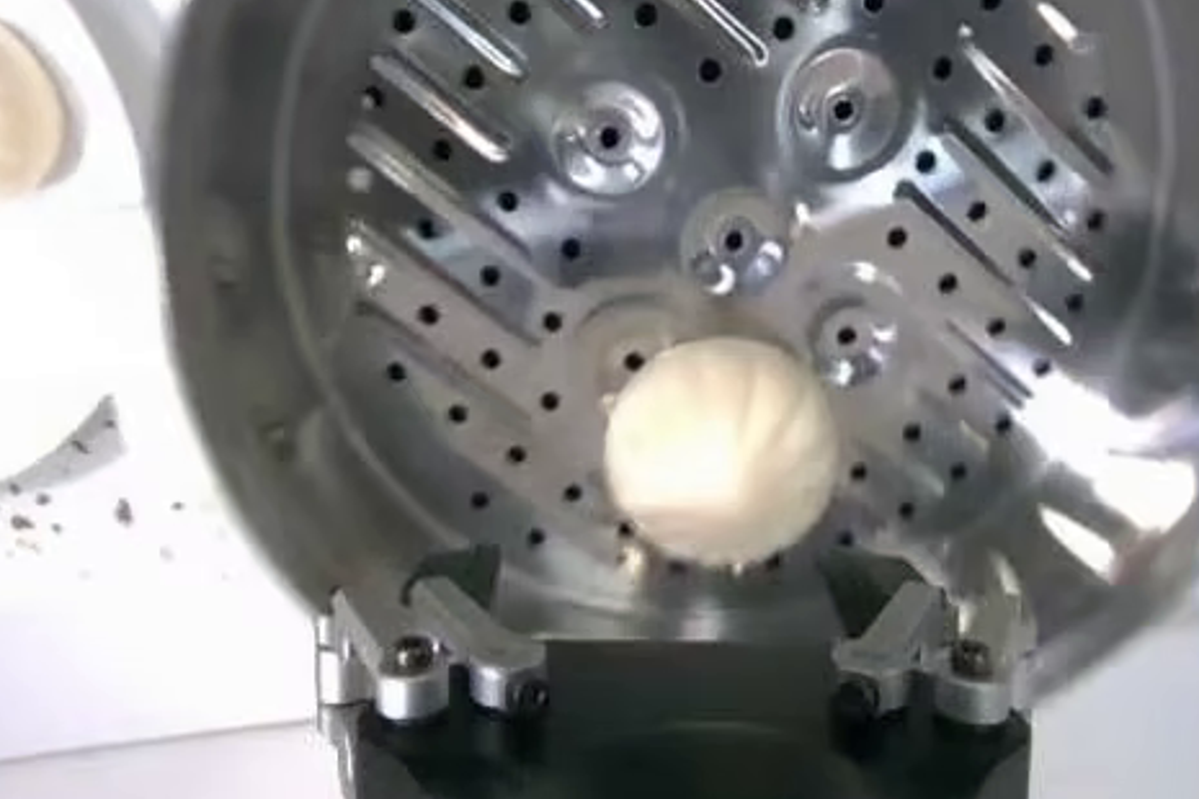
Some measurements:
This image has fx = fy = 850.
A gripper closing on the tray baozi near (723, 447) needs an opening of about seven centimetres.
